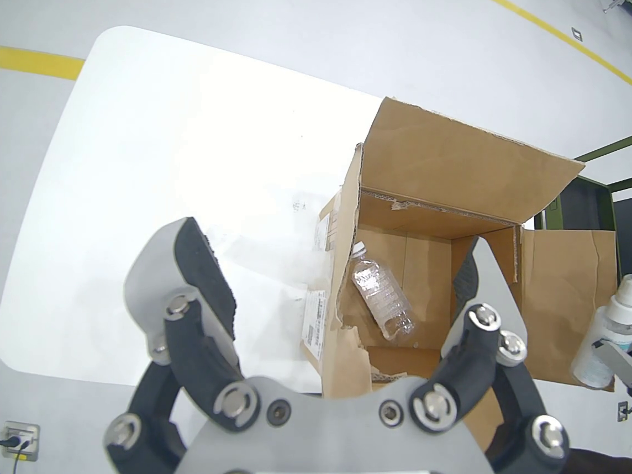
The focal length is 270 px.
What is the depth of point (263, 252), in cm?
45.4
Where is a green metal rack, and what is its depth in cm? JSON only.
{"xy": [586, 206], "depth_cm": 102.1}
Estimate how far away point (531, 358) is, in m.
0.374
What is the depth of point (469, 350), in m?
0.075
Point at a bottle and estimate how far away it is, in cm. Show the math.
Pixel: (389, 308)
Edges: (364, 300), (396, 282)
Size in the image = √((396 - 364)² + (300 - 282)²) = 37 px
Physical size ≈ 6.6 cm
Distance from the camera = focal length × physical size / size in the image = 270 × 6.6 / 37 = 48.2 cm
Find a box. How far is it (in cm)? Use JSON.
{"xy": [428, 182], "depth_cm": 34.7}
